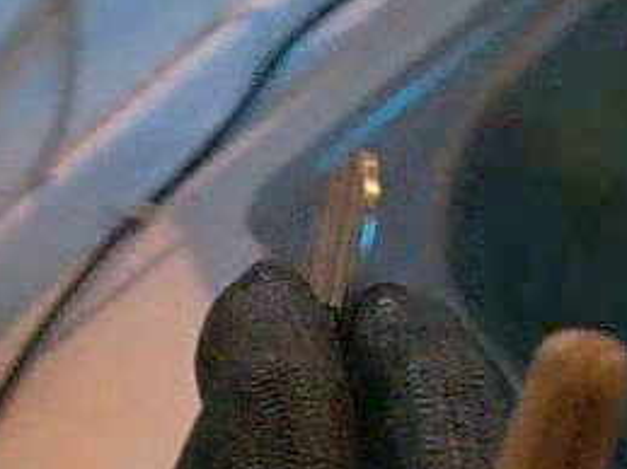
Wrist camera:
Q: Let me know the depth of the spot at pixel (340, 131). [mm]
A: Around 395 mm.
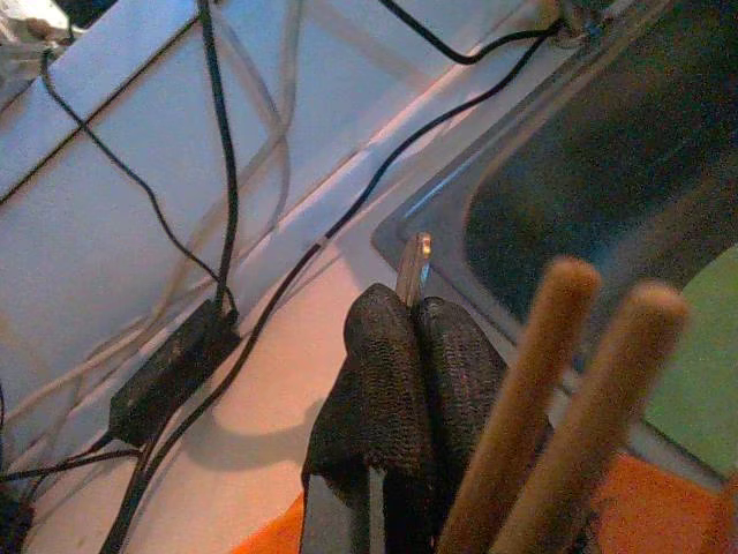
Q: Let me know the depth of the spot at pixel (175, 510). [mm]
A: Around 324 mm.
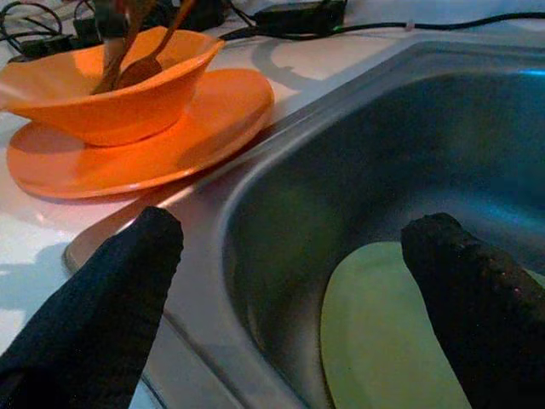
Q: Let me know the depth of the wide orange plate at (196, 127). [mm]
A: Around 293 mm.
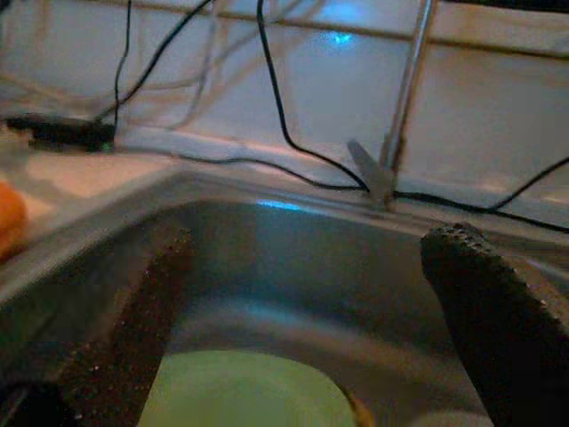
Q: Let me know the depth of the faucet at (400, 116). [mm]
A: Around 416 mm.
